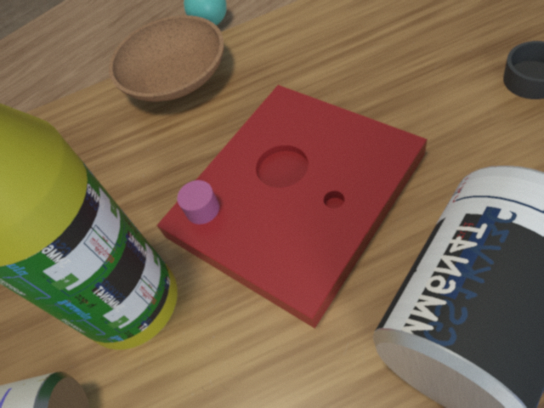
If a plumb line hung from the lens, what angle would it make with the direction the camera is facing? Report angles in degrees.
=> Approximately 34 deg
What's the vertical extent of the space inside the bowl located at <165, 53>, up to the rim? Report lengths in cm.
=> Approximately 2.2 cm
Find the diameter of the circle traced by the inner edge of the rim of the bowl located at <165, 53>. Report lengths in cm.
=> Approximately 9.5 cm
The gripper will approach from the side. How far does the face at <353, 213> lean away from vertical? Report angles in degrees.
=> Approximately 90 deg
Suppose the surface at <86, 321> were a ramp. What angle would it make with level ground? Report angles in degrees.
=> Approximately 90 deg
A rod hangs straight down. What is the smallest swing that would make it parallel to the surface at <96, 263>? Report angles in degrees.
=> Approximately 0 deg
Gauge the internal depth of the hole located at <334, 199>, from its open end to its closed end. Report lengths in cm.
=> Approximately 0.9 cm
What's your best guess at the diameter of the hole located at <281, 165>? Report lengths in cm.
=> Approximately 3.7 cm
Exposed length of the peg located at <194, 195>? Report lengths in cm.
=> Approximately 1.7 cm
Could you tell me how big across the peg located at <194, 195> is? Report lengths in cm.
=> Approximately 2.3 cm
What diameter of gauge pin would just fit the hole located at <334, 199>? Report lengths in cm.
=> Approximately 1.4 cm
